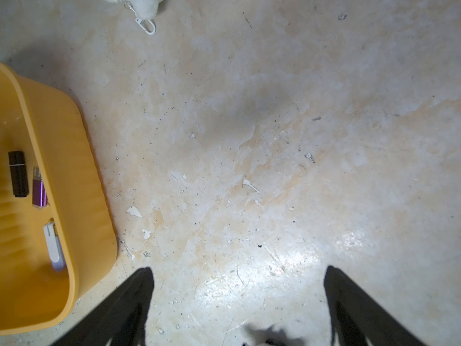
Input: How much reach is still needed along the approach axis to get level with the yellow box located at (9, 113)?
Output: 19.3 centimetres
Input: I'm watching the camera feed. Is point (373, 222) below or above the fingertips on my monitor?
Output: above
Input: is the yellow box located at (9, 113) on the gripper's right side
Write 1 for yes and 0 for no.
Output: 0
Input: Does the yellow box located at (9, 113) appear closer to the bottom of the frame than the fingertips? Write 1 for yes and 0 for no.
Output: 0
